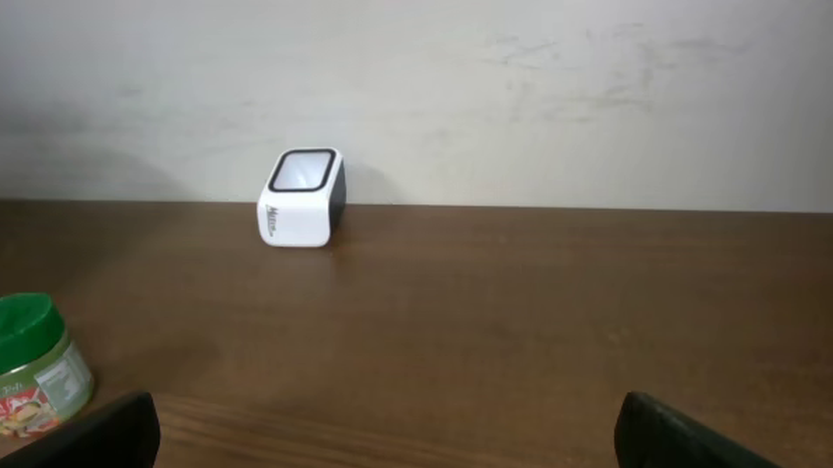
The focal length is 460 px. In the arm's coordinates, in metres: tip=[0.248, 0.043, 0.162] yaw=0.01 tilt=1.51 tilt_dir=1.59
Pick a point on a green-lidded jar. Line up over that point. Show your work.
Green-lidded jar: pixel (11, 356)
Where the gripper would land: below the image
Offset right in the image ≈ -0.250 m
Offset up in the image ≈ 0.157 m
Image right, in the arm's axes = (cos(yaw), sin(yaw)) = (cos(0.01), sin(0.01)) = (1.000, 0.010)
Image up, in the arm's axes = (-sin(yaw), cos(yaw)) = (-0.010, 1.000)
Move = offset right * image right + offset up * image up = -0.250 * (1.000, 0.010) + 0.157 * (-0.010, 1.000) = (-0.252, 0.154) m
Target = tip + move = (0.248, 0.043) + (-0.252, 0.154) = (-0.004, 0.197) m
Length of the move = sqrt((-0.252)^2 + 0.154^2) = 0.295 m
Lined up to begin with (within 0.02 m)? 0.295 >= 0.02, so no
